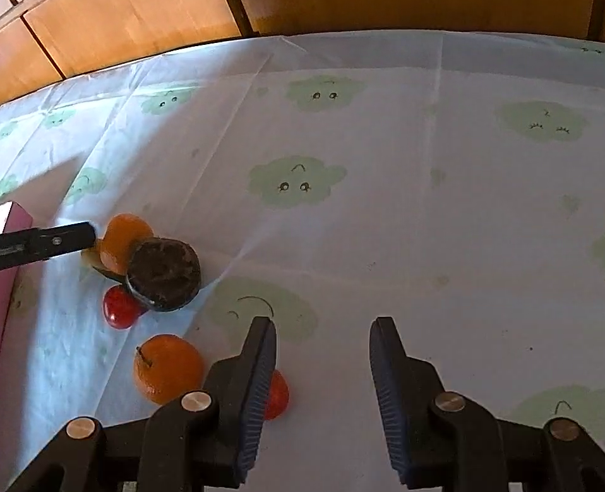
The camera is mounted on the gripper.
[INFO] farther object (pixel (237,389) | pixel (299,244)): pixel (299,244)
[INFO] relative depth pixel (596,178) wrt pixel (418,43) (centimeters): -10.6
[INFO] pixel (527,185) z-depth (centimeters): 21.4
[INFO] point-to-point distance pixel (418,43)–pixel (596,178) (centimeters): 19.8
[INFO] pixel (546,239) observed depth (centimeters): 19.4
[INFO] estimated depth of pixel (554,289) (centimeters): 18.0
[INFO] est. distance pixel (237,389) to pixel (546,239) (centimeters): 19.5
